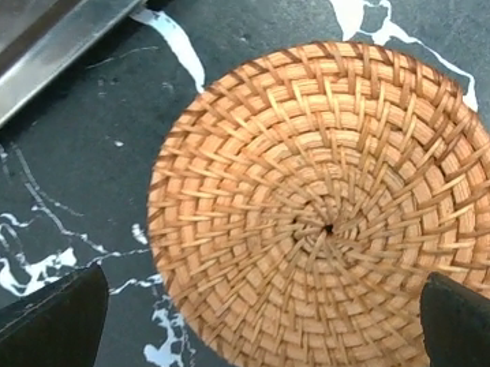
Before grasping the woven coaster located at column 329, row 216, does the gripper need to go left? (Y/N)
N.
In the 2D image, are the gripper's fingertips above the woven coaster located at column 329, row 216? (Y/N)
N.
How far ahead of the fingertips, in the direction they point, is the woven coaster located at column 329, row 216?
Looks like 19 millimeters.
